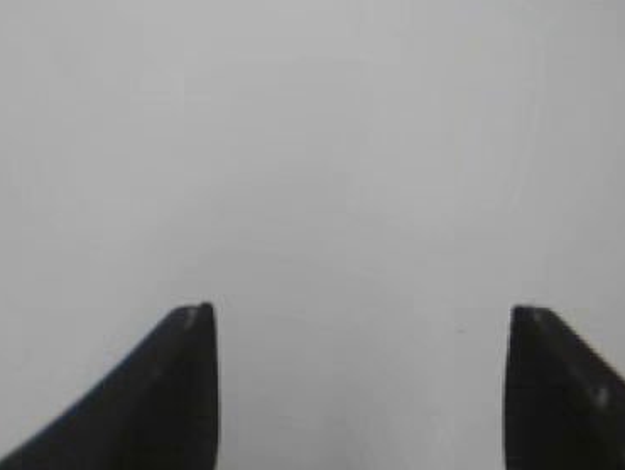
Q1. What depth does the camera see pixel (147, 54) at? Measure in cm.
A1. ~40.2 cm

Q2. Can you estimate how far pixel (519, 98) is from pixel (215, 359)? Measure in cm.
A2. ~31.4 cm

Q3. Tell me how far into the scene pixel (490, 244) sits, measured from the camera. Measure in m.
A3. ~0.352 m

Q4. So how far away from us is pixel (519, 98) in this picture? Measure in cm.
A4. ~39.7 cm

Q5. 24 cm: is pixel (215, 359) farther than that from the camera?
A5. no

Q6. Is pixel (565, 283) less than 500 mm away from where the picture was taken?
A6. yes

